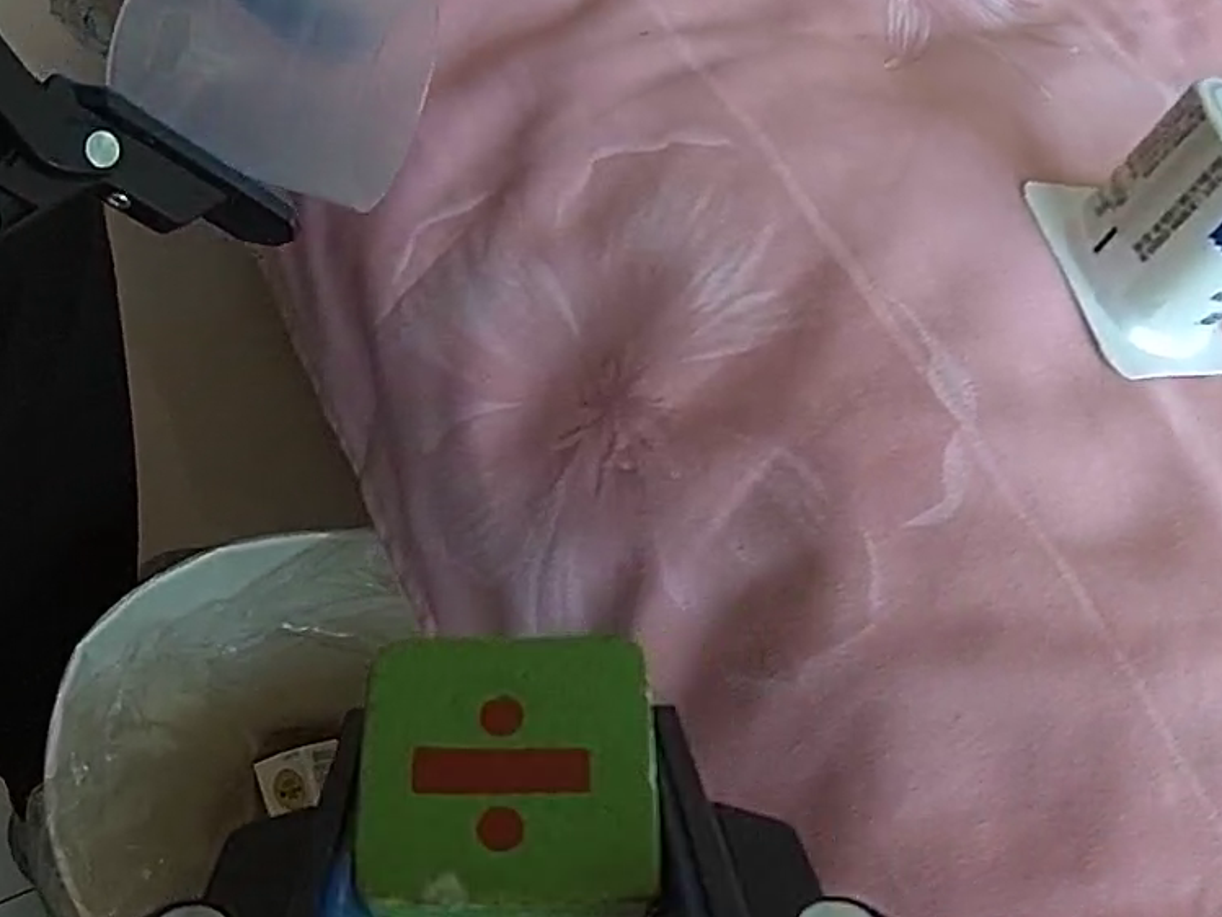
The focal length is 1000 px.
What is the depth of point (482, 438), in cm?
25.6
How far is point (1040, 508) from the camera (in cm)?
19.2
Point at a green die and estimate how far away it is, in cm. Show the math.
Location: (504, 775)
Opposite edges: (358, 800), (656, 800)
Size in pixels = 656 − 358 = 298 px
Actual size ≈ 2.9 cm
Depth = focal length × actual size ÷ size in pixels = 1000 × 2.9 ÷ 298 = 9.7 cm
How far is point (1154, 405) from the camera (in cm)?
21.1
